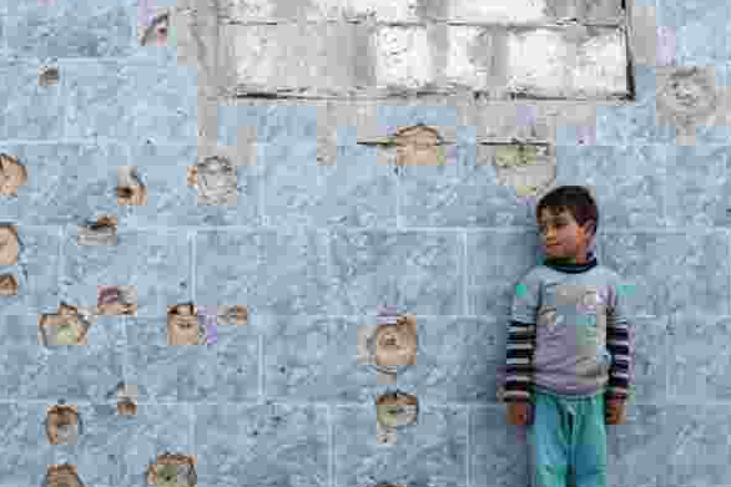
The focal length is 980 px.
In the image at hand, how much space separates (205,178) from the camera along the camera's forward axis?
9.72ft

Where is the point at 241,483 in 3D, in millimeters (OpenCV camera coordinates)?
(-363, 704, 2907)

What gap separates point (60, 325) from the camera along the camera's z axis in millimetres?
2944

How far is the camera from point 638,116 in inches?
117

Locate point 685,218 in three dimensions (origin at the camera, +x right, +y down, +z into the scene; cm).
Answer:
(98, -8, 297)

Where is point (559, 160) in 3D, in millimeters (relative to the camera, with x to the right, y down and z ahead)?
(592, -255, 2961)

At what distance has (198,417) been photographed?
2918mm

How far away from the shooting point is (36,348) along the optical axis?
9.61 ft

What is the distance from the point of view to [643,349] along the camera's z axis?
2941 millimetres

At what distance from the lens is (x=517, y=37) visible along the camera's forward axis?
117 inches

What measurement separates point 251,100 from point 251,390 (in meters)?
0.87

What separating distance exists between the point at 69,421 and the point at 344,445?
0.82m

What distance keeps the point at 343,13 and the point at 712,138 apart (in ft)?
3.95

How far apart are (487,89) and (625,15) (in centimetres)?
50

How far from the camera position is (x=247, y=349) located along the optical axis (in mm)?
2929

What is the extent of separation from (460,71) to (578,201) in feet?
1.82

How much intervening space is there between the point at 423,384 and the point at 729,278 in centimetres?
98

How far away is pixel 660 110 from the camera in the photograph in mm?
2986
